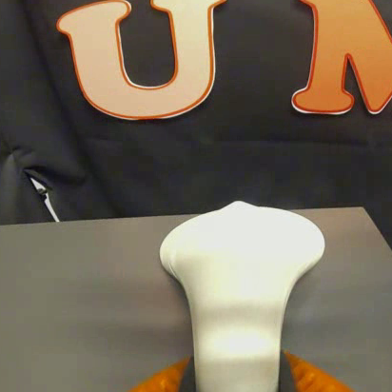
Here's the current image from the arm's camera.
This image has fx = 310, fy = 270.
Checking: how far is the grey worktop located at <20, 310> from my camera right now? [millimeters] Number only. 182
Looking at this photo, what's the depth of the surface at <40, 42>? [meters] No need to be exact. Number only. 0.55
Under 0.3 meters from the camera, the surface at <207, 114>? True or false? false
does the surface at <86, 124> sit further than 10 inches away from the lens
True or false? true
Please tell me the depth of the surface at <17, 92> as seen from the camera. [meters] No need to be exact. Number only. 0.61
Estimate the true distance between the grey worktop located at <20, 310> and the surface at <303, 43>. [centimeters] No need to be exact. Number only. 63
